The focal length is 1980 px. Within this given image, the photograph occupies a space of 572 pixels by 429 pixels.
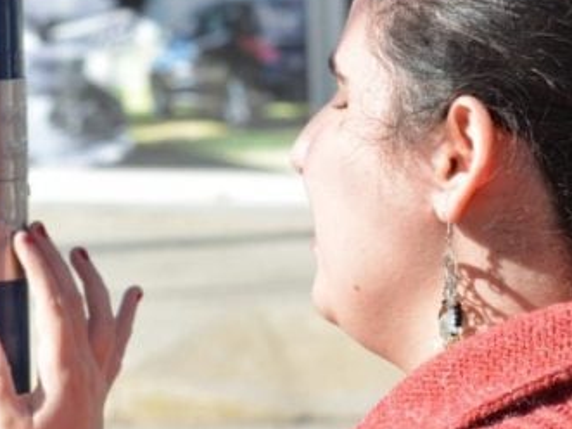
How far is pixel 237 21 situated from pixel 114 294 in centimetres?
305

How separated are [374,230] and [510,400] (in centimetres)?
24

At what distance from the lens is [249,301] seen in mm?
9223

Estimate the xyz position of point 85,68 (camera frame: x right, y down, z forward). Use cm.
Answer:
(-121, -88, 1195)

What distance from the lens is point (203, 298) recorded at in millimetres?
9281

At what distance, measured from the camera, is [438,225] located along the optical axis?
1.70m

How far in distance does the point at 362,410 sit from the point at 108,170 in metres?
4.61

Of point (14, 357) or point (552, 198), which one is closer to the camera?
point (552, 198)

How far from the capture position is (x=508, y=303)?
1.70m

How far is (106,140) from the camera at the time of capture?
39.3 feet

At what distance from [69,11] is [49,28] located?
6.5 inches

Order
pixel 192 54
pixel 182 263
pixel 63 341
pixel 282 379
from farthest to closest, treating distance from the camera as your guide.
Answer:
pixel 192 54
pixel 182 263
pixel 282 379
pixel 63 341

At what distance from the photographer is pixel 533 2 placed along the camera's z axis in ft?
5.37

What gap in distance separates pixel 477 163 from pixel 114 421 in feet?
20.2

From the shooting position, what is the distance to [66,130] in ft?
39.4

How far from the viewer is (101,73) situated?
1196 cm

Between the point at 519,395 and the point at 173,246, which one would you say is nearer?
the point at 519,395

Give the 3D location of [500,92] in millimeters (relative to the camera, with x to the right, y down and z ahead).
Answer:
(178, -101, 1648)

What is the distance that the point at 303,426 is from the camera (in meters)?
7.64

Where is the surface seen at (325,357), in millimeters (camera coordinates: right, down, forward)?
(167, 598, 8302)

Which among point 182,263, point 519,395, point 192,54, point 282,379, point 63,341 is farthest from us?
point 192,54

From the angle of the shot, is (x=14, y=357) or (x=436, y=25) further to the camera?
(x=14, y=357)

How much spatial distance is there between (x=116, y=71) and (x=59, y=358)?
400 inches
